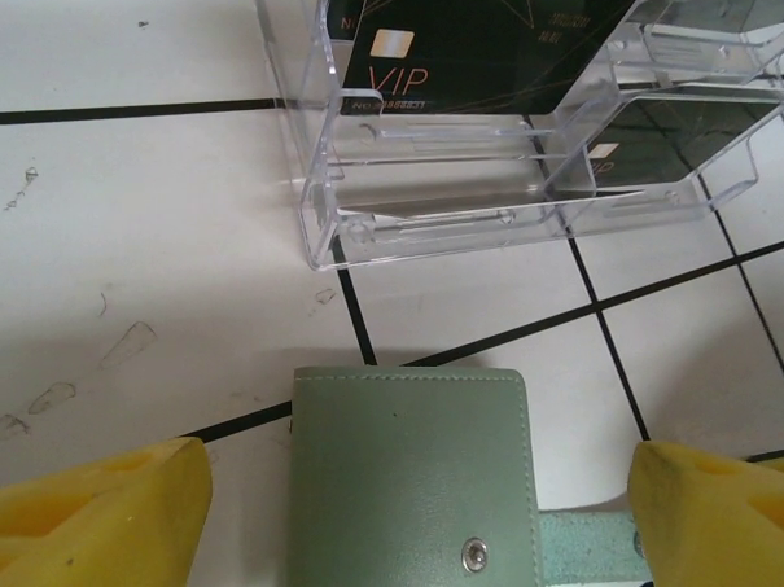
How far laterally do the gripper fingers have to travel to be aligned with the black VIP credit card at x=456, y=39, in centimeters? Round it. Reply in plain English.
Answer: Measured sideways from the fingers, the position of the black VIP credit card at x=456, y=39 is 1 cm to the right.
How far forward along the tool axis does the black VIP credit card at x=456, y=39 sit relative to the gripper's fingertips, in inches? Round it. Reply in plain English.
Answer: Depth-wise, along the approach, the black VIP credit card at x=456, y=39 lies in front of the fingers by 4 in.
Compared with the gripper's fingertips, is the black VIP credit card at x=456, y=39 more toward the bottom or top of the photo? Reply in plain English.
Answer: The black VIP credit card at x=456, y=39 is closer to the top edge than the gripper's fingertips.
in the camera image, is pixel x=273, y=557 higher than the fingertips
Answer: No.
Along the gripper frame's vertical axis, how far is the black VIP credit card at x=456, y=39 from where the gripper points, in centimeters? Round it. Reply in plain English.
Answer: The up/down offset of the black VIP credit card at x=456, y=39 from the tool axis, in the end effector's frame, is 7 cm up.
